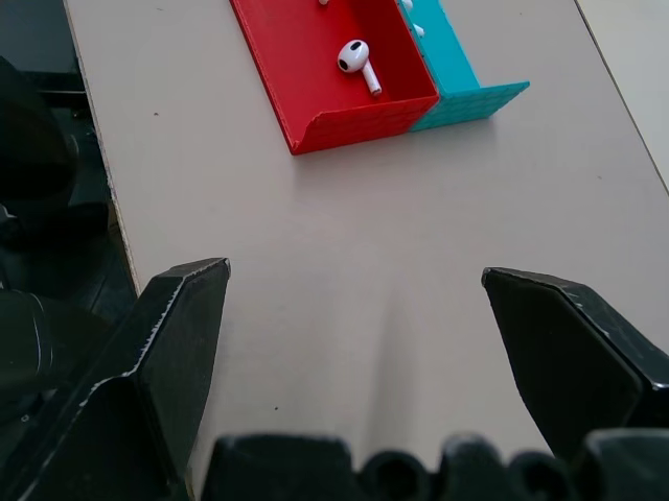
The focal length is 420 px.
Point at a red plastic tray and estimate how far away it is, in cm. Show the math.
Location: (309, 88)
Edges: (266, 87), (408, 30)
Size in the image = sqrt((408 - 266)^2 + (87 - 30)^2) = 153 px
Physical size: about 8.0 cm
Distance from the camera = focal length * physical size / size in the image = 420 * 8.0 / 153 = 22.0 cm
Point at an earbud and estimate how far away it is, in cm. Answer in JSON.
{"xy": [353, 56], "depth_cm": 21.6}
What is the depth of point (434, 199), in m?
0.23
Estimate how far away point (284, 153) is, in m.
0.20
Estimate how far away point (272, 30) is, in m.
0.22
